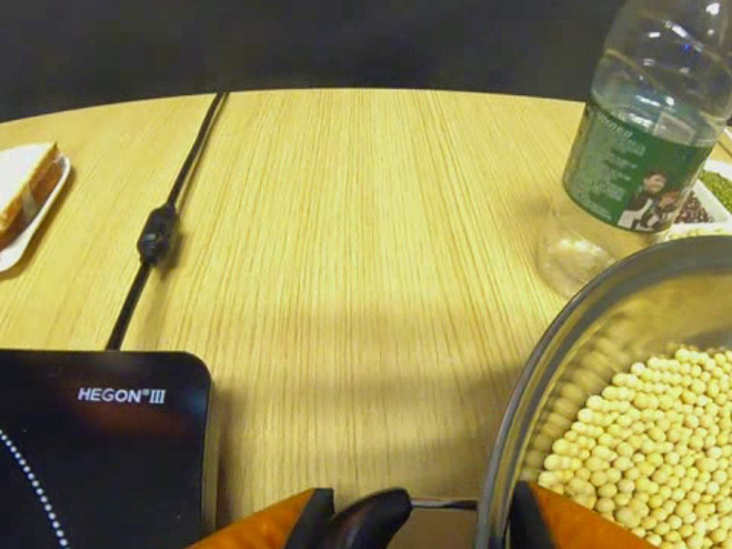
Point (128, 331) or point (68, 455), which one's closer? point (68, 455)
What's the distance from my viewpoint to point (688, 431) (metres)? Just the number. 0.168
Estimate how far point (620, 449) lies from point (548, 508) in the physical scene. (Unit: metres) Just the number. 0.071
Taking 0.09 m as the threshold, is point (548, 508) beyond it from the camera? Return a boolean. True
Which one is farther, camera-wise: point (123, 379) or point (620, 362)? point (620, 362)
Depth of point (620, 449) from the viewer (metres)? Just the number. 0.166
